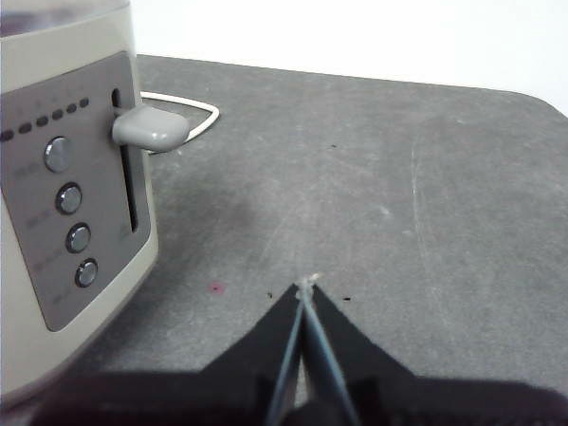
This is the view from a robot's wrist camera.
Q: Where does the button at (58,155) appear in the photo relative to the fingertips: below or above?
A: Above.
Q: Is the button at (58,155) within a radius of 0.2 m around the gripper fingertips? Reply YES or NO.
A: YES.
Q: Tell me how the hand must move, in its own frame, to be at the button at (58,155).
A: Left 0.099 m, up 0.031 m and forward 0.051 m.
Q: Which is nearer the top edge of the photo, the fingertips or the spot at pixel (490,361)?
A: The fingertips.
